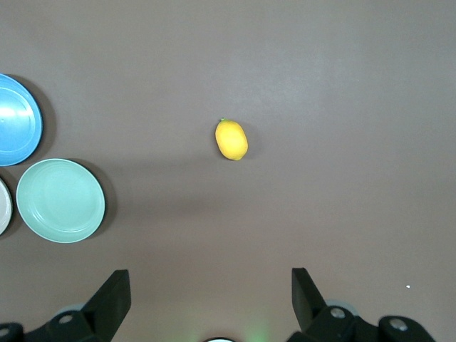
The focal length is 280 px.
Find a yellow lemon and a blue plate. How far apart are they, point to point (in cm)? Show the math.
Yellow lemon: at (230, 135), depth ~ 55.4 cm
Blue plate: at (21, 121), depth ~ 59.2 cm
Difference across the image ~ 45.4 cm
Depth difference = 59.2 - 55.4 = 3.8 cm
Straight-line distance = sqrt(difference across the image**2 + depth difference**2) = sqrt(45.4**2 + 3.8**2) = 45.6 cm
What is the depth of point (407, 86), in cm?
58.0
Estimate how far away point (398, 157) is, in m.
0.609
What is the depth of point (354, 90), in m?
0.584
